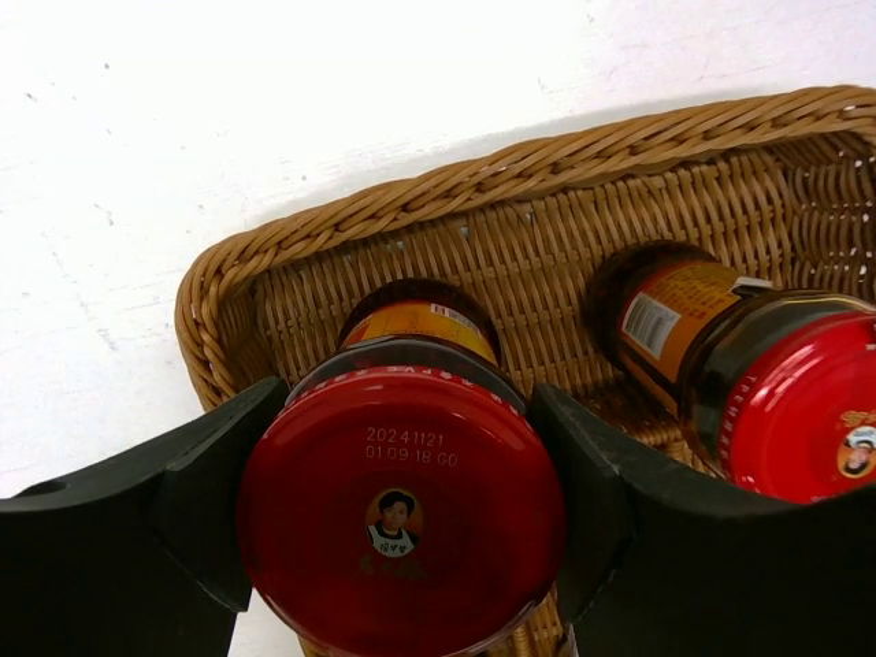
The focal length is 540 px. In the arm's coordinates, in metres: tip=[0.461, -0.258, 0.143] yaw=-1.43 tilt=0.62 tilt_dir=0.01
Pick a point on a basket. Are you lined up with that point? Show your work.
Basket: pixel (764, 181)
Spot straight below the gripper: (408, 393)
Offset right in the image ≈ 0.172 m
Offset up in the image ≈ 0.058 m
Image right, in the arm's axes = (cos(yaw), sin(yaw)) = (cos(-1.43), sin(-1.43)) = (0.140, -0.990)
Image up, in the arm's axes = (-sin(yaw), cos(yaw)) = (0.990, 0.140)
Move = offset right × image right + offset up × image up = 0.172 × (0.140, -0.990) + 0.058 × (0.990, 0.140) = (0.082, -0.162) m
Target = tip + move = (0.461, -0.258) + (0.082, -0.162) = (0.543, -0.420) m
Length of the move = √(0.082² + (-0.162)²) = 0.182 m
Lined up (within 0.02 m)? 0.182 ≥ 0.02, so no
